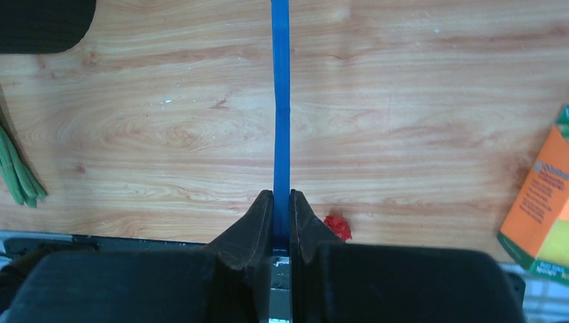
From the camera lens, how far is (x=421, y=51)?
0.312m

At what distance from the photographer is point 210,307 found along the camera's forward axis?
34 millimetres

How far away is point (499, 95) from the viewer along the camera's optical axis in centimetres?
30.8

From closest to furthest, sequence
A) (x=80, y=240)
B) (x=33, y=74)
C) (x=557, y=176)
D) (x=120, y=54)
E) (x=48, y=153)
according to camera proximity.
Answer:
(x=557, y=176)
(x=120, y=54)
(x=33, y=74)
(x=48, y=153)
(x=80, y=240)

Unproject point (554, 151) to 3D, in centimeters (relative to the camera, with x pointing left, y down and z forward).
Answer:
(-26.7, -1.0, 29.0)

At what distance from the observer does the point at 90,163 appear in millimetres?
443

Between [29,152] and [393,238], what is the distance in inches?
22.45

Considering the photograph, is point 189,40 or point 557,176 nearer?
point 557,176

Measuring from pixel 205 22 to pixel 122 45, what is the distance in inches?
4.86

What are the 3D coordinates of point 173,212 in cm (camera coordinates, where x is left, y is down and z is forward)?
(16.7, 7.7, 43.5)

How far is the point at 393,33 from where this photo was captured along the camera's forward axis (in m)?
0.313

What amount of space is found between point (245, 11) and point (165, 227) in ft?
1.069

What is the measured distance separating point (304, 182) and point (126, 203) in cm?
28.3

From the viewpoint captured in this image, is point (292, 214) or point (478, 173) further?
point (478, 173)

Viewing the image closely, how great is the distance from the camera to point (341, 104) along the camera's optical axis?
344 millimetres

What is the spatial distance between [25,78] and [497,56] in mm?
617

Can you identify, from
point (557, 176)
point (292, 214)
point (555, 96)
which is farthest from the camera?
point (555, 96)

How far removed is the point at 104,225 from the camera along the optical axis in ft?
1.542

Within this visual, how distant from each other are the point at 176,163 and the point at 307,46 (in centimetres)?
23.8

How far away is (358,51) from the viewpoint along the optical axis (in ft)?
1.065

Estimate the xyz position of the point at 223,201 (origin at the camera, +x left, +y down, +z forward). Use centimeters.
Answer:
(8.6, 5.6, 41.2)

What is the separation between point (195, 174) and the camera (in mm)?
410

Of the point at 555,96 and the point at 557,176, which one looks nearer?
the point at 557,176
